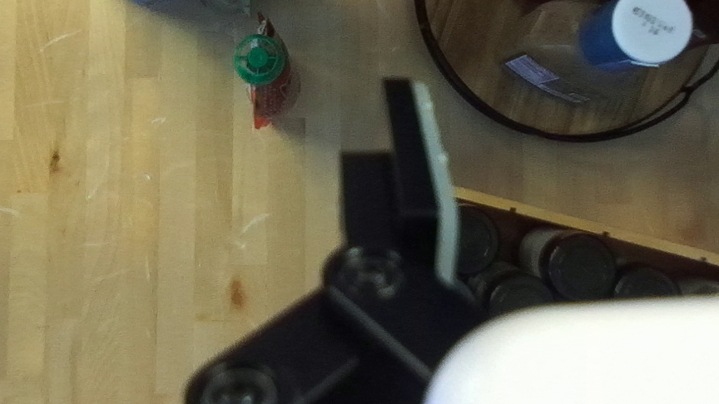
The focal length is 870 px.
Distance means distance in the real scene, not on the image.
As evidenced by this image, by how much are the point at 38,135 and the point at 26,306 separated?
0.130 metres

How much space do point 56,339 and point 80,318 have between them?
24 mm

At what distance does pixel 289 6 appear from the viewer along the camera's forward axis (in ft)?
2.201

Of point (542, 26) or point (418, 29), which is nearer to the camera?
point (542, 26)

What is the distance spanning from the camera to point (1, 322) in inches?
26.36

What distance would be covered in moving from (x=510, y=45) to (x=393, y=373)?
22.48 inches

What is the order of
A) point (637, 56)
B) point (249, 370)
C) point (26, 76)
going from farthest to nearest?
point (26, 76)
point (637, 56)
point (249, 370)

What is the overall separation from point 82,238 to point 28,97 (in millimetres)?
117

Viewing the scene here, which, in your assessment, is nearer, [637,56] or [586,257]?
[637,56]

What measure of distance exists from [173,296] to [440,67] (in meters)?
0.268

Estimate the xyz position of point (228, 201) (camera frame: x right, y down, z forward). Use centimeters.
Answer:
(-10.2, -0.1, 67.5)

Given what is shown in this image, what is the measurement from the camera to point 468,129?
0.683 metres

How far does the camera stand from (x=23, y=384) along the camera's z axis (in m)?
0.673

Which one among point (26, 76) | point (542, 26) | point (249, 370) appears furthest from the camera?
point (26, 76)

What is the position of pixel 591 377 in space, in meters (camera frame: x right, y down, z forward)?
(0.022, 0.017, 0.088)

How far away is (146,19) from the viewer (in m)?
0.665

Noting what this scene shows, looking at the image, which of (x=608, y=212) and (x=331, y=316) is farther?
(x=608, y=212)

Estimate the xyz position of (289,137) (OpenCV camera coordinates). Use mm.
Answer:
(-55, -51, 676)

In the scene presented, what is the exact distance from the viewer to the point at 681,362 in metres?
0.089

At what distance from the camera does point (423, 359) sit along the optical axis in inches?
4.06

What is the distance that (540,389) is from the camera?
8.7 centimetres

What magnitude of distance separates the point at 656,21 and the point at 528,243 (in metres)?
0.216

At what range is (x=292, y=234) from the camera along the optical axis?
0.679 metres
